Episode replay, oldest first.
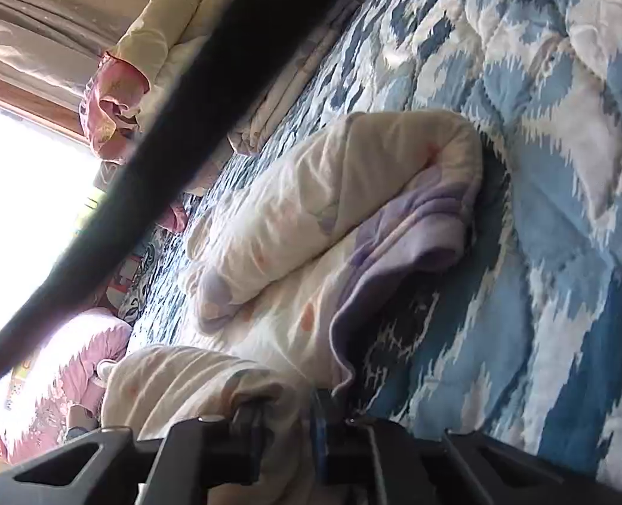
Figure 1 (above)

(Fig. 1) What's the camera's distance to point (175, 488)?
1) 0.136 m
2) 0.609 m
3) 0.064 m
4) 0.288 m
3)
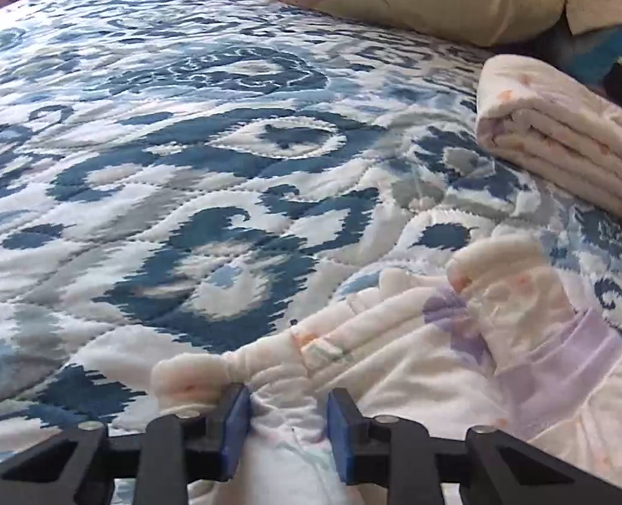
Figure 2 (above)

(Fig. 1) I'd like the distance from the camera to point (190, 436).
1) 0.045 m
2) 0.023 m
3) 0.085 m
3)
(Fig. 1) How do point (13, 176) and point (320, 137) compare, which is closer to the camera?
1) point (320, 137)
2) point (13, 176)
1)
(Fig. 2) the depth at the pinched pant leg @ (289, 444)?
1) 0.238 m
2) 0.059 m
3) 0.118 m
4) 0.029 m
3)
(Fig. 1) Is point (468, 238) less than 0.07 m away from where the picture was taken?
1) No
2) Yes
1)
